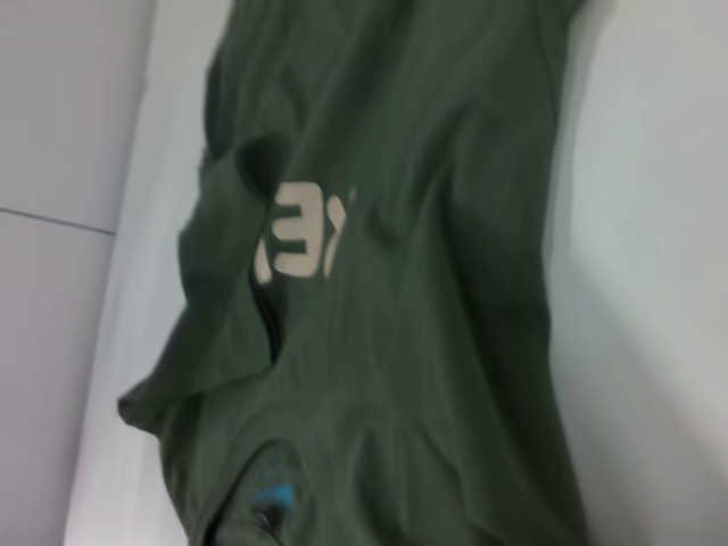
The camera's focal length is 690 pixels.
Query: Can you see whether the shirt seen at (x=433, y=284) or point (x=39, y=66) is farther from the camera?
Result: Point (x=39, y=66).
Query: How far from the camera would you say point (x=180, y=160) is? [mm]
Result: 692 mm.
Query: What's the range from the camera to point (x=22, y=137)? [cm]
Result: 88.6 cm.
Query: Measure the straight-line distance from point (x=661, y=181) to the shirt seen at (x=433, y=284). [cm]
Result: 8.1 cm.
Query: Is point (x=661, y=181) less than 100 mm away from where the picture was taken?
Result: No.
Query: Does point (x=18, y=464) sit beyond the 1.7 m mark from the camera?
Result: No.
